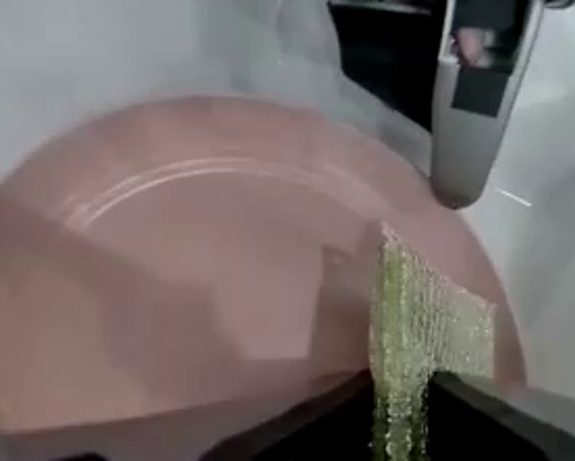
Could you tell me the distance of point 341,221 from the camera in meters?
0.17

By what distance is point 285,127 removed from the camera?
163 mm

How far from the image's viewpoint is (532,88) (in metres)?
0.15

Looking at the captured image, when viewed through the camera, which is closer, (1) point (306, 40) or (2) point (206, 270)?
(2) point (206, 270)

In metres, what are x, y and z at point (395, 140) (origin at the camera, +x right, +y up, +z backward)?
(0.071, 0.063, -0.202)

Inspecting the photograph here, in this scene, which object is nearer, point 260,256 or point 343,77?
point 260,256

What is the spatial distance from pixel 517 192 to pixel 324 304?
0.16 m

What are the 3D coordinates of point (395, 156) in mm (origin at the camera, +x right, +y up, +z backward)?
(56, 40, -159)

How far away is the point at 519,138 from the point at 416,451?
20.1cm

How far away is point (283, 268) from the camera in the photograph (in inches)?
6.47

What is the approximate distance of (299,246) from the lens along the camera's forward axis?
0.553 feet

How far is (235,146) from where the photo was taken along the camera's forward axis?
16.4 cm

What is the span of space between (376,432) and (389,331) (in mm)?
34

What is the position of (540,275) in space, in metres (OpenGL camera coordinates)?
(0.146, -0.029, -0.142)

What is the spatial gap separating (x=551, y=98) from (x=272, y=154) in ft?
0.59

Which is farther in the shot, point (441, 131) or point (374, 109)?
point (374, 109)

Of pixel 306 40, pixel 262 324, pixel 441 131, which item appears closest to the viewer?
pixel 441 131

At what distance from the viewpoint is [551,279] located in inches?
5.28

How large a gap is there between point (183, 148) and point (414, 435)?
0.16 m

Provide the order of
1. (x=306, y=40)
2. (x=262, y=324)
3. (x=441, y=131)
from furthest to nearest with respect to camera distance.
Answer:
(x=306, y=40) → (x=262, y=324) → (x=441, y=131)

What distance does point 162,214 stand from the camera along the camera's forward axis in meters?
0.16

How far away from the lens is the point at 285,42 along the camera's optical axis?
0.646 feet

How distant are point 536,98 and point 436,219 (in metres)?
0.11
